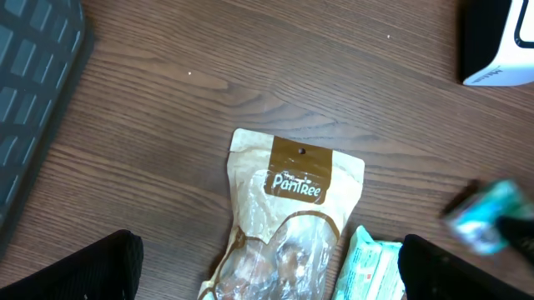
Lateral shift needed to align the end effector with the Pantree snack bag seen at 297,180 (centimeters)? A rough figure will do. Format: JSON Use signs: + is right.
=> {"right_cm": 3}
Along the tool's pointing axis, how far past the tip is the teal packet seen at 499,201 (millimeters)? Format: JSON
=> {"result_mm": 175}
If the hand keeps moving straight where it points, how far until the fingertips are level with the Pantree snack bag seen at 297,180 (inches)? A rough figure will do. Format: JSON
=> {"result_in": 7}
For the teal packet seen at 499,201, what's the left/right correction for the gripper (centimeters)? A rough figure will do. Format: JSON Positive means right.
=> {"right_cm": 26}
